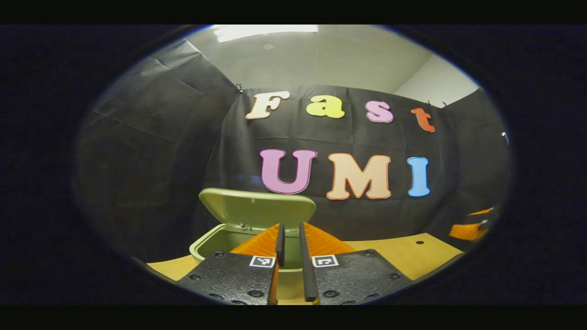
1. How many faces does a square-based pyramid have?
Five
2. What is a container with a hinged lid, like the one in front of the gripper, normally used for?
Holding rubbish or storing things
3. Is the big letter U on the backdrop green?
No, it's pinkish purple.
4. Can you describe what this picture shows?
A fisheye view past two gripper fingers shows an open green container on a light wood-coloured surface, in front of a black backdrop with colourful letters on it.
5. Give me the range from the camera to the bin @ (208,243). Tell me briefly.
Approximately 223 millimeters.
